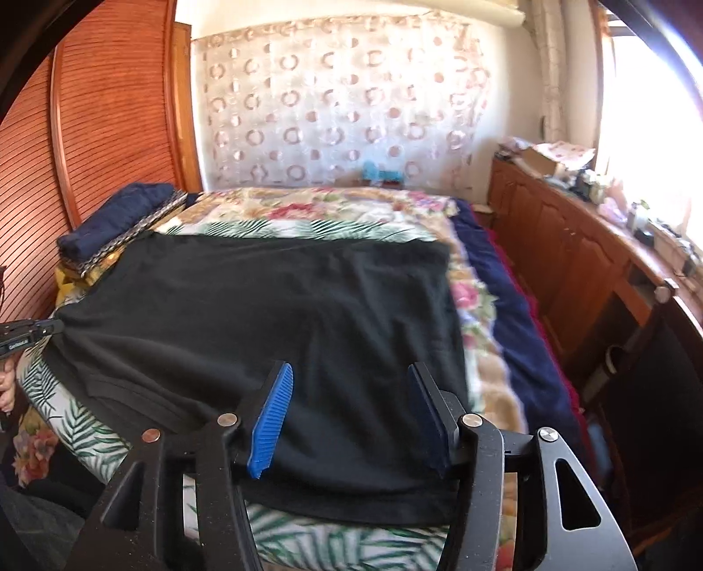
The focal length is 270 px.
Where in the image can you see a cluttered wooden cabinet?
(593, 246)

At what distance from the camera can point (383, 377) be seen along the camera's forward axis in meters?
0.222

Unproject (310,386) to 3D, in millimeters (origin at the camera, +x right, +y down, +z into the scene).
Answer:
(-32, 69, 222)

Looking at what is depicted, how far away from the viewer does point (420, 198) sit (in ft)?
4.145

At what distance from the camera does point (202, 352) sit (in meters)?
0.246

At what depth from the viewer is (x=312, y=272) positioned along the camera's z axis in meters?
0.339

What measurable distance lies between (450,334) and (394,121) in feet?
6.098

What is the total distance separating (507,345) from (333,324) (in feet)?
1.672

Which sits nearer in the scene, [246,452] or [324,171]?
[246,452]

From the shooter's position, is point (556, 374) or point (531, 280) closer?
point (556, 374)

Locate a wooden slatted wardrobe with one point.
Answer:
[101,132]

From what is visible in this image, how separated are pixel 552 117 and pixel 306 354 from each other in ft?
6.735

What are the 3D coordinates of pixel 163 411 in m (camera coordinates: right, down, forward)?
(-0.167, 0.096, 0.194)

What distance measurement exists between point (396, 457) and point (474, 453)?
0.430 ft

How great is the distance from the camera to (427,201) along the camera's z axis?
4.058 feet

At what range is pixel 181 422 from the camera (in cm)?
18.8

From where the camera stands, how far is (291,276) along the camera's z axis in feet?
1.099

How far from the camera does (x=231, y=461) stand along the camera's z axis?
62 millimetres

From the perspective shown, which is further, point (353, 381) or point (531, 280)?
point (531, 280)
